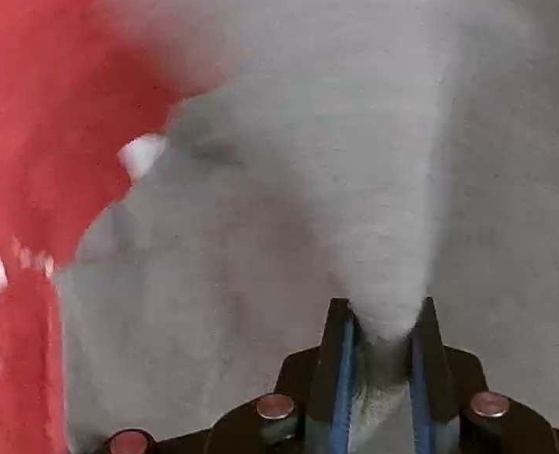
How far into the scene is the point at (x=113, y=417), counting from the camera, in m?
0.277 m
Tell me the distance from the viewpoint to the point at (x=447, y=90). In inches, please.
6.9 in
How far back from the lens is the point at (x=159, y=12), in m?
0.199 m
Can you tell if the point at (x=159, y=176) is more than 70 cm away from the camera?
no
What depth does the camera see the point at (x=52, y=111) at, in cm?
26.9 cm
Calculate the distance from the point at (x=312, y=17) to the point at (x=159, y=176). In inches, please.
5.8 in
